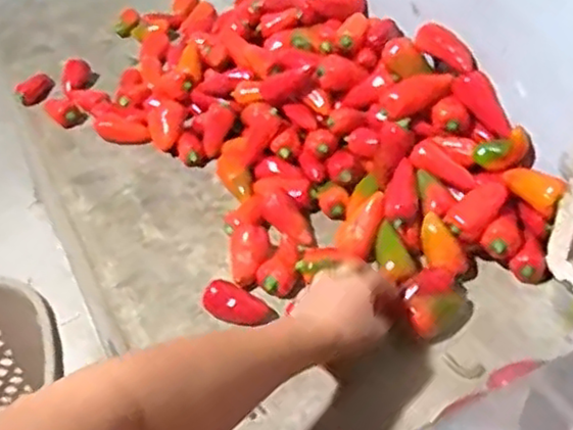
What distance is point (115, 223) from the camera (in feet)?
2.596

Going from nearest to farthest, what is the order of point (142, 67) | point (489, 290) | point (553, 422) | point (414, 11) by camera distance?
point (553, 422)
point (489, 290)
point (414, 11)
point (142, 67)

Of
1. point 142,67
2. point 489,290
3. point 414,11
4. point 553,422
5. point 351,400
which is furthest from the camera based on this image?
point 142,67

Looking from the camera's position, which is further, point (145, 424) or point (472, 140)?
point (472, 140)

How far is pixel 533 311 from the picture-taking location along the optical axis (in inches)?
26.51

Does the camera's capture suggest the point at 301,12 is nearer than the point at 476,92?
No

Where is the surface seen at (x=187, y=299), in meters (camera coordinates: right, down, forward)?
(-0.101, 0.085, 0.690)

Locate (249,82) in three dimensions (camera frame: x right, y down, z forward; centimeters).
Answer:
(-4.6, -16.4, 83.7)

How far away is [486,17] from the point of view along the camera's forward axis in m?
0.707

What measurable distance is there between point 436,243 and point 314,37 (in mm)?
310

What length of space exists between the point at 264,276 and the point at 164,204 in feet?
0.600

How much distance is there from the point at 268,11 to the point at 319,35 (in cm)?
12.4

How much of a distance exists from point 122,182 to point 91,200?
49 millimetres

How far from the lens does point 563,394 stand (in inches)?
18.61

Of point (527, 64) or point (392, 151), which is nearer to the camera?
point (527, 64)

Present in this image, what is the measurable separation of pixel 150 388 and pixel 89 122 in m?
0.644

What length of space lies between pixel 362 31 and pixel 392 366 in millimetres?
392

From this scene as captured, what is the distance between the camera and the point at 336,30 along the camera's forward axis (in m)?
0.817

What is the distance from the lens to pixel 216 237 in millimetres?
748

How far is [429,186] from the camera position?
722 mm

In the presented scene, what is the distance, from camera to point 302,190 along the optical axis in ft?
2.579

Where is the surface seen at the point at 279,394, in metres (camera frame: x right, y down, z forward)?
(-0.007, 0.156, 0.598)

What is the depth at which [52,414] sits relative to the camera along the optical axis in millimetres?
322
